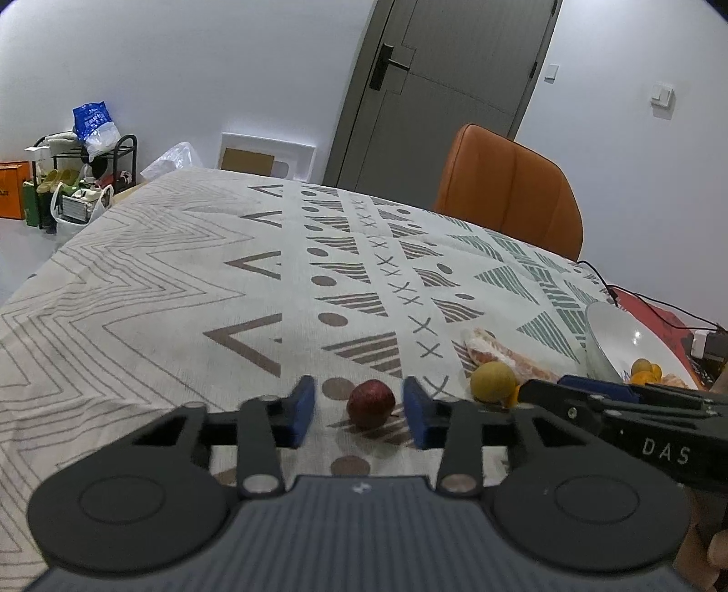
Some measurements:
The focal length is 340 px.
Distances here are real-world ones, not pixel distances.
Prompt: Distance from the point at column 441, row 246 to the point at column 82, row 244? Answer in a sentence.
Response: As the crow flies, the point at column 82, row 244 to the point at column 441, row 246 is 35.8 cm.

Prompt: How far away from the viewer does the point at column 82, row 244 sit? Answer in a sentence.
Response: Relative to the camera, the point at column 82, row 244 sits at a depth of 20.1 cm.

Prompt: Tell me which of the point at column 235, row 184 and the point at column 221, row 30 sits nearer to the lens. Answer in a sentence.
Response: When the point at column 235, row 184 and the point at column 221, row 30 are compared by distance to the camera, the closer is the point at column 235, row 184.

